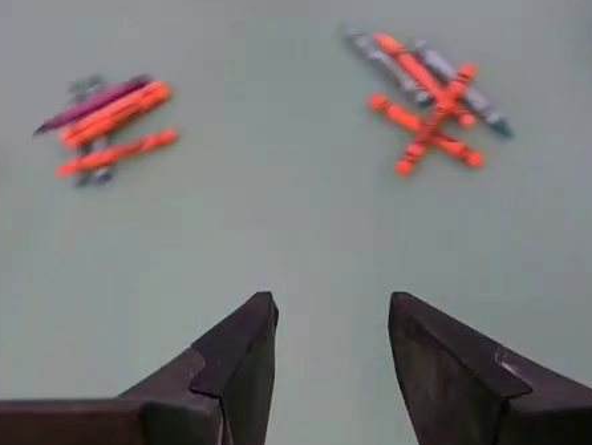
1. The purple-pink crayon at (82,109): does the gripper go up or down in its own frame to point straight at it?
up
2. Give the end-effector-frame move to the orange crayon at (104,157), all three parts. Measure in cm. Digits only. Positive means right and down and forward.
[-15.1, -0.3, 22.3]
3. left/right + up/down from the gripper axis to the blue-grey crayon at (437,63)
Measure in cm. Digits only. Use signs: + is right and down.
[8.4, -6.7]
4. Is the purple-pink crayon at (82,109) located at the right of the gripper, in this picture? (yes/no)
no
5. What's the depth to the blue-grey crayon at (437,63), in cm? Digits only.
28.1
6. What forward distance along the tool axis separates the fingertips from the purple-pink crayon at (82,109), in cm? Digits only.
24.8
